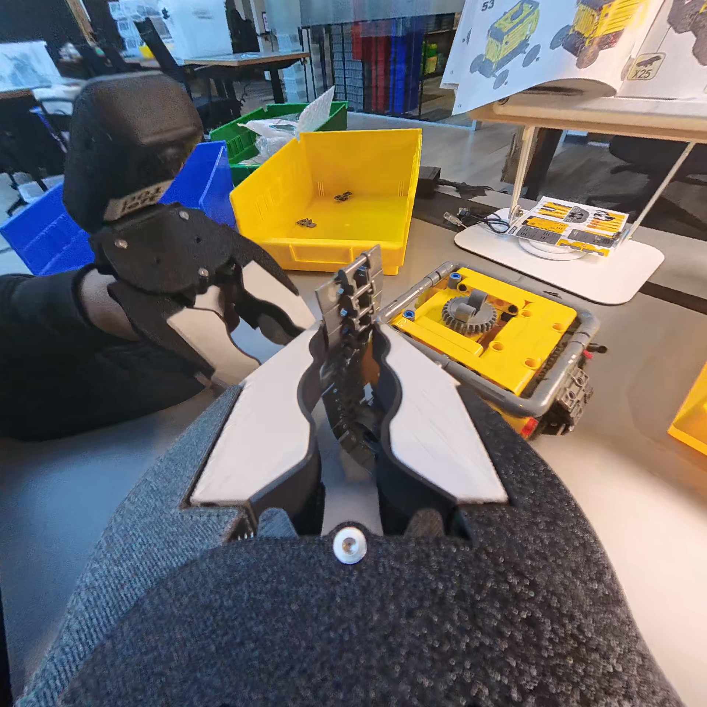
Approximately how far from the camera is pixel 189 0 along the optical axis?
9.059ft

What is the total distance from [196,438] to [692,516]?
0.297 m

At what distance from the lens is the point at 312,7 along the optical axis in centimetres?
394.2

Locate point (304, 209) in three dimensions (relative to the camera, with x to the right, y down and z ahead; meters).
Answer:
(-0.089, -0.264, 0.543)

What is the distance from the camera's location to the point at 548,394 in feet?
0.420

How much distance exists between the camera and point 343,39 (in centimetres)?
400.6

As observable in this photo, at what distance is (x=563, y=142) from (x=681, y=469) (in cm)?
391.0

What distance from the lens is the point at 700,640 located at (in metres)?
0.155

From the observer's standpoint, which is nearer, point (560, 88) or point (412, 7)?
point (560, 88)

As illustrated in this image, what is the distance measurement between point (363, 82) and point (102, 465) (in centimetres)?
556.5

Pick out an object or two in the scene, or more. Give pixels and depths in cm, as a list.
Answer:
- sticker sheet [573, 225]: 44.4 cm
- yellow bin [382, 160]: 52.4 cm
- building booklet [555, 46]: 25.9 cm

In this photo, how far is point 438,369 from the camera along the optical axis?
0.102 metres

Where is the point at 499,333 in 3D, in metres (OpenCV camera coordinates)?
(0.075, -0.010, 0.153)

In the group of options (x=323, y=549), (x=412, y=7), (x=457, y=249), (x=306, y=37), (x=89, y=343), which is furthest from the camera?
(x=306, y=37)

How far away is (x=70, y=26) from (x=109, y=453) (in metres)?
6.573

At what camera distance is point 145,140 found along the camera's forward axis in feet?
0.382

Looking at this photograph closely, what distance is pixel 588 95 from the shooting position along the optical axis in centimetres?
27.2

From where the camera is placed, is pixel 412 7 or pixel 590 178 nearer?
pixel 590 178
